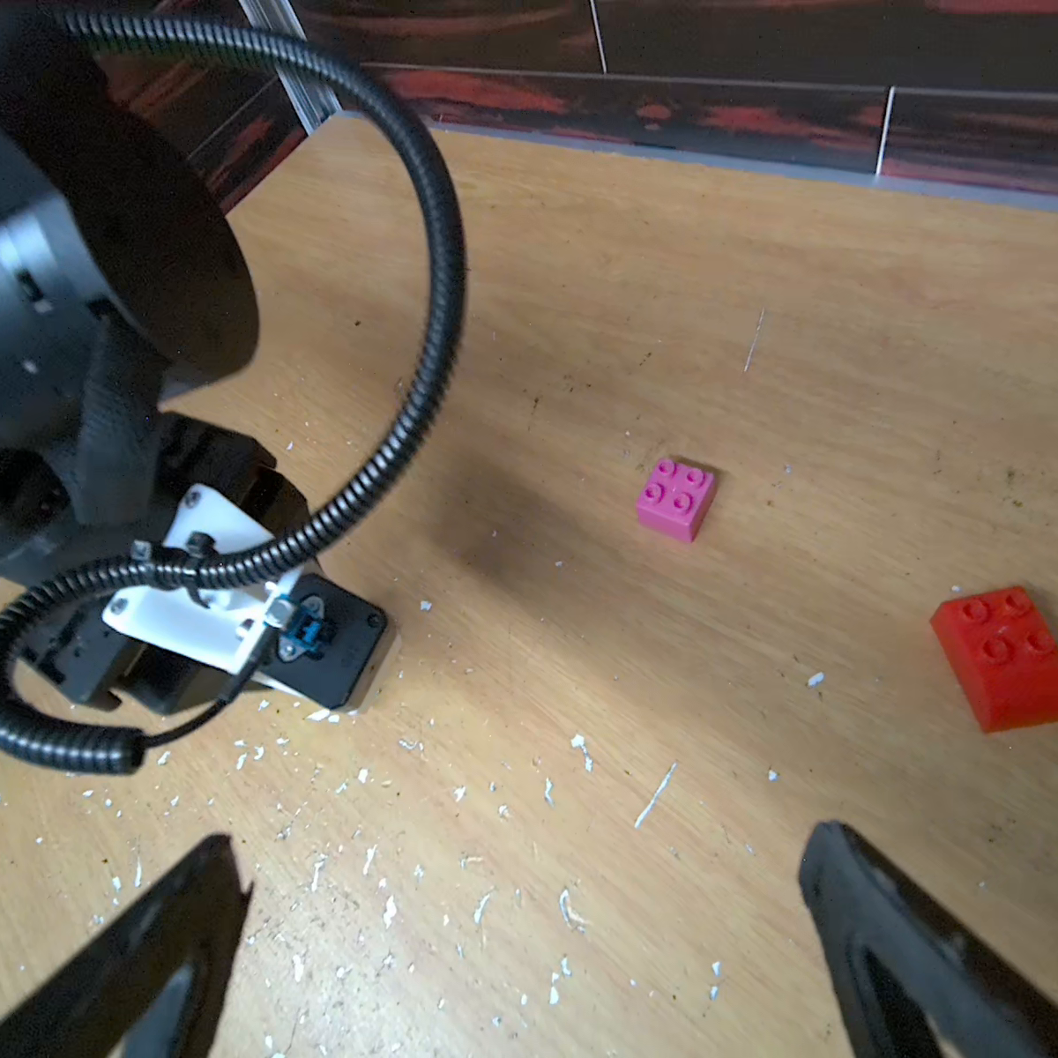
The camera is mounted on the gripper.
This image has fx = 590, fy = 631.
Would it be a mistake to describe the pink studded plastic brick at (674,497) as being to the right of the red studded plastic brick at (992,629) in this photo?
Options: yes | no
yes
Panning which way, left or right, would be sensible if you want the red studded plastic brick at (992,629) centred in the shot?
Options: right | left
right
